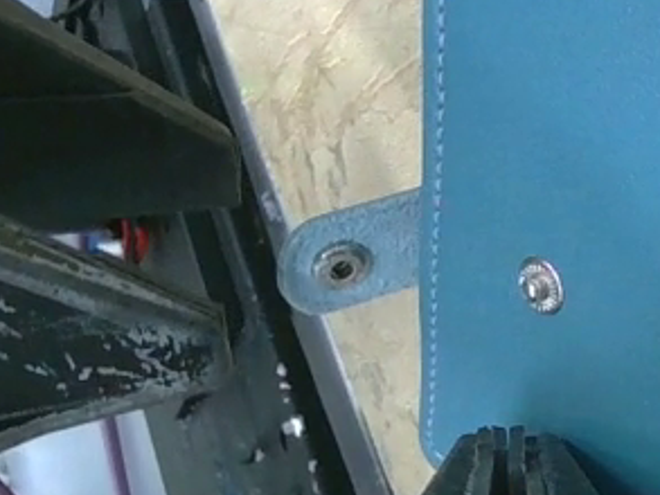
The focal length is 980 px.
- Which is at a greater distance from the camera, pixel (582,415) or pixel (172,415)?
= pixel (172,415)
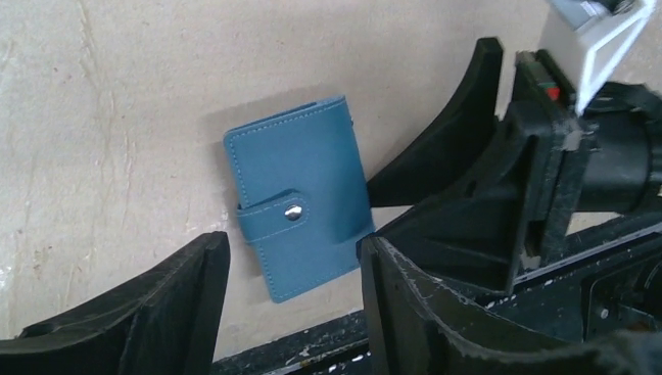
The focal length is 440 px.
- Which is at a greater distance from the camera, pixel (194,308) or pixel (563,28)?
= pixel (563,28)
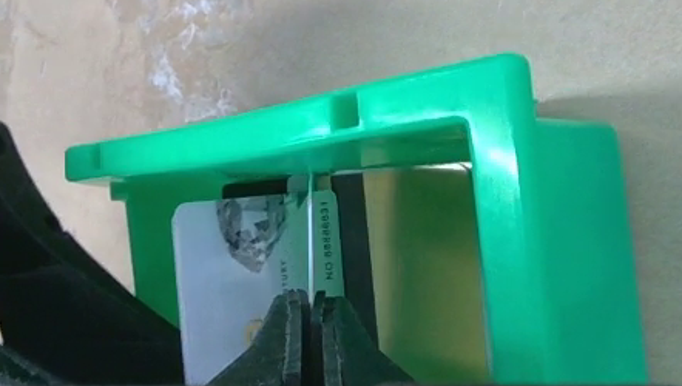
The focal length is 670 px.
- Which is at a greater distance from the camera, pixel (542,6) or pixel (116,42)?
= pixel (116,42)
